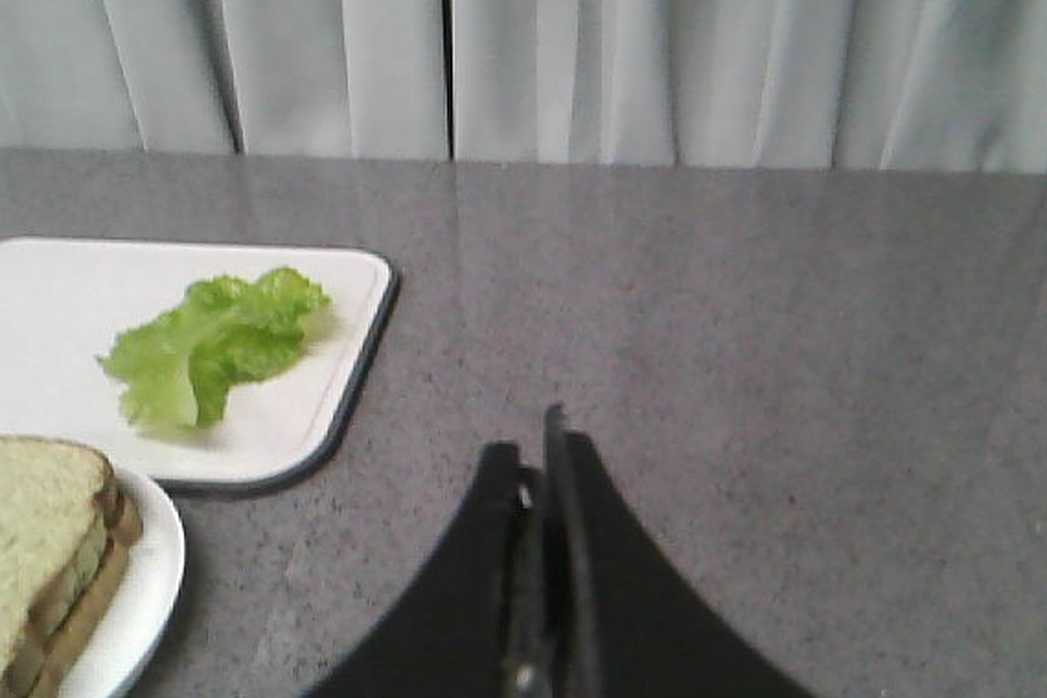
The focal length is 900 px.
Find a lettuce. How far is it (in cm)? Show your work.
Pixel: (236, 332)
Opposite edges: (122, 409), (310, 280)
Size in the image = √((310 - 122)² + (409 - 280)²) = 228 px
Real size ≈ 13.4 cm
Distance = focal length × real size / size in the image = 900 × 13.4 / 228 = 52.9 cm
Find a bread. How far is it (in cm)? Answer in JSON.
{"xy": [39, 525], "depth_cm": 38.3}
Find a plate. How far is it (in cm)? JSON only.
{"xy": [126, 639], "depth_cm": 37.5}
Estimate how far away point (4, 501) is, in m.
0.394
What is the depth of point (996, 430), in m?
0.501
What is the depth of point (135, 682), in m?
0.365
